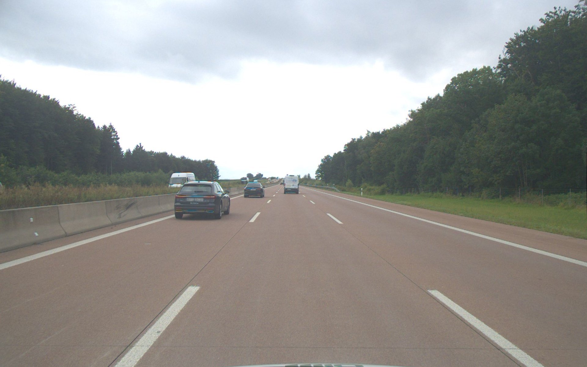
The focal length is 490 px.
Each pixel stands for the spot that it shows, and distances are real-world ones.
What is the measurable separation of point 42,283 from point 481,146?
229 feet

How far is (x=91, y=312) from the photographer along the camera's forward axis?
577cm

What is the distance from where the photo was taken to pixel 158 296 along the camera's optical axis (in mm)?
6659

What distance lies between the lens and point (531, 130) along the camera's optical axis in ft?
197

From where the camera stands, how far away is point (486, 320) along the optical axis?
567 centimetres

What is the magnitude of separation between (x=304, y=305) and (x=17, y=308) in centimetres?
347

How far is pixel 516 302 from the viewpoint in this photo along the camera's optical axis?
657cm

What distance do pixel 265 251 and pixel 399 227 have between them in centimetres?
791

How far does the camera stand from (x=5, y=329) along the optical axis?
5.02 metres

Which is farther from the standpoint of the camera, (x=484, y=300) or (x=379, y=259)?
(x=379, y=259)

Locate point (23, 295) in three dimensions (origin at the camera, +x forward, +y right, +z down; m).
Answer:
(6.63, -3.70, 1.48)

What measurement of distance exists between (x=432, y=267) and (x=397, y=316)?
12.2 ft

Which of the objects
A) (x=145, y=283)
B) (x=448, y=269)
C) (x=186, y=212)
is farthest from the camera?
(x=186, y=212)

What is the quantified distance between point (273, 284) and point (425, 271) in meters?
2.99

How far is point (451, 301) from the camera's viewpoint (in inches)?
259

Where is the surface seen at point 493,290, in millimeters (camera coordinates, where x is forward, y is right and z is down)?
(7275, 2883, 1543)

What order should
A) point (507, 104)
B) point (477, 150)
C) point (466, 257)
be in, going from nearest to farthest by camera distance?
point (466, 257) < point (507, 104) < point (477, 150)

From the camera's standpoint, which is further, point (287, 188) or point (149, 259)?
point (287, 188)

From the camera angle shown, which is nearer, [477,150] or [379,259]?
[379,259]

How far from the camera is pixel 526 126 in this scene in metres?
61.6

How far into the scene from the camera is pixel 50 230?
12.6 metres

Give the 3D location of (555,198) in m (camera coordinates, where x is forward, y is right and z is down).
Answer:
(55.07, 28.65, 1.94)

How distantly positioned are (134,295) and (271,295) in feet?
6.11
